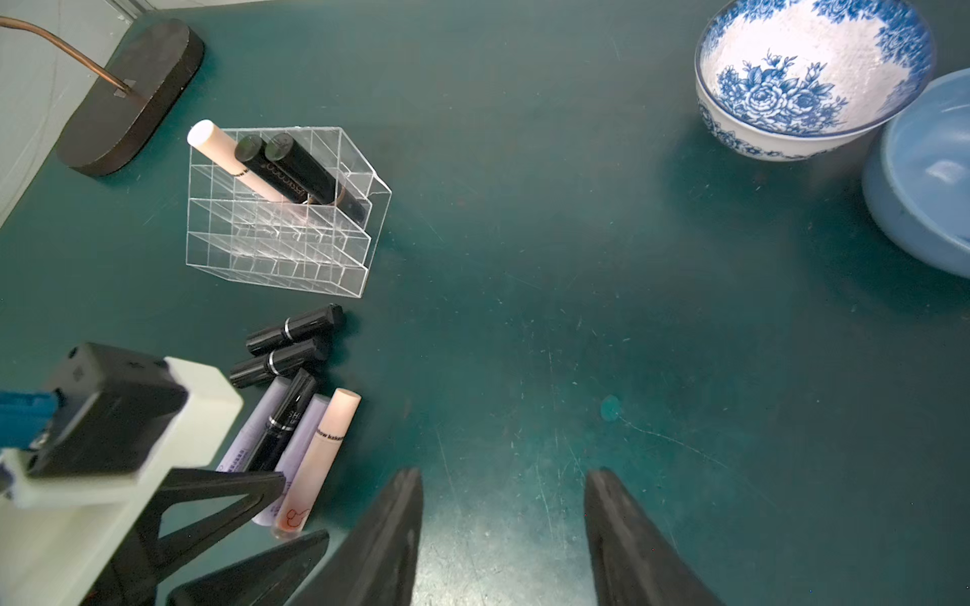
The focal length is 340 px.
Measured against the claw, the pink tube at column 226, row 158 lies left.
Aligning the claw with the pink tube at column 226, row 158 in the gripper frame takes 182 millimeters left and 63 millimeters up.
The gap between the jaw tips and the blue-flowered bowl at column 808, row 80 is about 322 millimeters.
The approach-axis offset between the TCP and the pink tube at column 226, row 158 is 178 millimeters.
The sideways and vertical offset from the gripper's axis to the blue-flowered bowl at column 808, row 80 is 216 millimeters right and 108 millimeters up.
